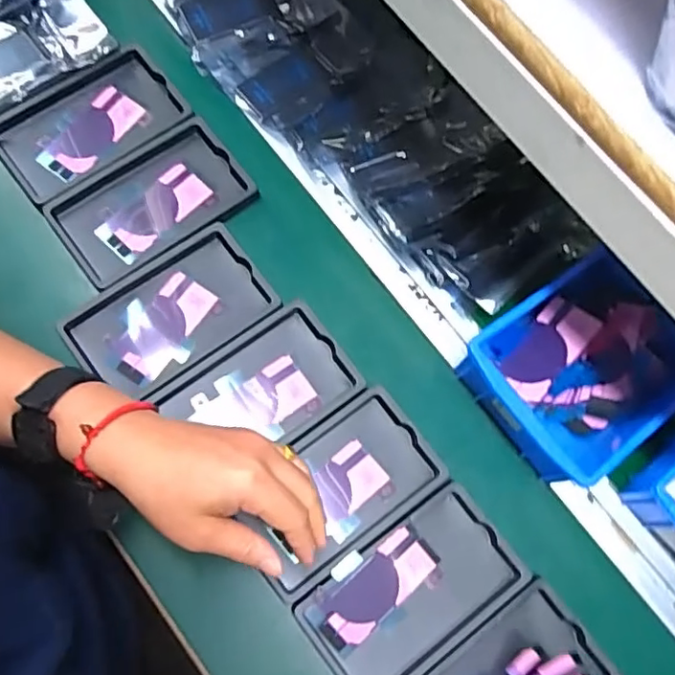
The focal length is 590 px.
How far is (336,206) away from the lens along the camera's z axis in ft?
1.789

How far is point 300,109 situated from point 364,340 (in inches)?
8.69

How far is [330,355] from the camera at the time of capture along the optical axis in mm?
481

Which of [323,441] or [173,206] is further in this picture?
[173,206]

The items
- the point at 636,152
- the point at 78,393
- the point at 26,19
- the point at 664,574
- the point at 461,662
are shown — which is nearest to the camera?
the point at 636,152

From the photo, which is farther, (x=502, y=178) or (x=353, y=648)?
(x=502, y=178)

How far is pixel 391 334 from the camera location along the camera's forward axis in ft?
1.697

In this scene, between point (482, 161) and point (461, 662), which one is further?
point (482, 161)

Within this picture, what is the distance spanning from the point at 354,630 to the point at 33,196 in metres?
0.435

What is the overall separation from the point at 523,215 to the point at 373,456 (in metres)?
0.230

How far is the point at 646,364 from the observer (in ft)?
1.659

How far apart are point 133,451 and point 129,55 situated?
1.305 feet

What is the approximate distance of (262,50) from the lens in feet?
1.887

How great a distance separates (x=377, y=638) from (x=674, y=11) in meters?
0.405

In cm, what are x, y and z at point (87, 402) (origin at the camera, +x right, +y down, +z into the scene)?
(-14.9, 3.9, 34.4)

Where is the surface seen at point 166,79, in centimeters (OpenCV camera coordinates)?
(-15.3, -22.7, 54.4)

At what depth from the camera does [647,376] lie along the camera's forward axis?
0.502 m

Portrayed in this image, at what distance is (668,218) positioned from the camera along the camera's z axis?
0.309m

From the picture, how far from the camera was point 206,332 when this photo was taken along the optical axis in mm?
483

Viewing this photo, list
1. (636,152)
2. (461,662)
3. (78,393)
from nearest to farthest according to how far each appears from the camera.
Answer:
(636,152)
(78,393)
(461,662)

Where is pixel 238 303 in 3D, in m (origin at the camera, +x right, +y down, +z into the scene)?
(-0.082, -0.027, 0.490)

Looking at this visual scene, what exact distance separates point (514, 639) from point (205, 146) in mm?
472

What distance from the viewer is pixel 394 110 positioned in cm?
56.3
